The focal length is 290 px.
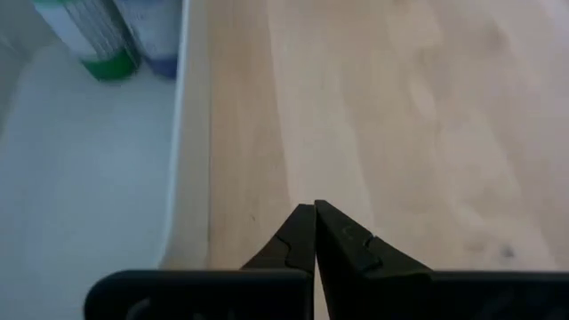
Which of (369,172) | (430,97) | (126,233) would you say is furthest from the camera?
(430,97)

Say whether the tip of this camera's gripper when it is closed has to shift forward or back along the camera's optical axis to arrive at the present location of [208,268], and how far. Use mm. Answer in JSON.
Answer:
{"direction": "forward", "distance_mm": 41}

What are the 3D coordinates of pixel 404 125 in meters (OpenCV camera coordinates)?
(0.081, -0.024, 0.195)

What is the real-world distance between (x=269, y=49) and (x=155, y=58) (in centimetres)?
8.2

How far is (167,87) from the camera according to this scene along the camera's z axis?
0.199 metres

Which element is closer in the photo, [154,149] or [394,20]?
[154,149]

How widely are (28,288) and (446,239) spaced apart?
0.225m

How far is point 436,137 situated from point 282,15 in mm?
154

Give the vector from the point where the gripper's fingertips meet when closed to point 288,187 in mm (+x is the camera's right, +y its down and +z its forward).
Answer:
(-9, -3, 64)

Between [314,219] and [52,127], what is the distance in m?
0.190

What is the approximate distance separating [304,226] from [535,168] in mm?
188

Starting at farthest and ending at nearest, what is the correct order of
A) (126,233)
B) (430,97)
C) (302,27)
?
(302,27) → (430,97) → (126,233)

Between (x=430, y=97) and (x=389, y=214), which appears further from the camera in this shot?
(x=430, y=97)

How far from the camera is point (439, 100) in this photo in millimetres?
205

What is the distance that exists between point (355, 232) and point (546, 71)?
0.249 meters

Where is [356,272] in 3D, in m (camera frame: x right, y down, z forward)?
(0.015, 0.023, 0.060)

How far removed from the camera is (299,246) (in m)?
0.069

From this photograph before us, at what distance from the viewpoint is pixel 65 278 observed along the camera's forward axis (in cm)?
14.9

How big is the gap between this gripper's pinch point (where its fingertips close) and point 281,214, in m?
0.059

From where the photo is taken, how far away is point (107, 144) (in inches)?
7.05

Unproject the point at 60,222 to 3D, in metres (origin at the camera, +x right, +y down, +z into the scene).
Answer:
(-0.127, 0.035, 0.161)

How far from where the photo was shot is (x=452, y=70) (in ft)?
0.714

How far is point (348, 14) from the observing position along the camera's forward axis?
24.1cm

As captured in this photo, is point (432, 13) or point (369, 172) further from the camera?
point (432, 13)

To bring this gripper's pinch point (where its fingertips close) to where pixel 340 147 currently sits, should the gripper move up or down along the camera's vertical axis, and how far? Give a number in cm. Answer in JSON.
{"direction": "up", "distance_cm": 2.8}

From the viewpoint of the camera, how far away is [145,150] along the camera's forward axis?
17.9cm

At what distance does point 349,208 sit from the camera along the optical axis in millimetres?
169
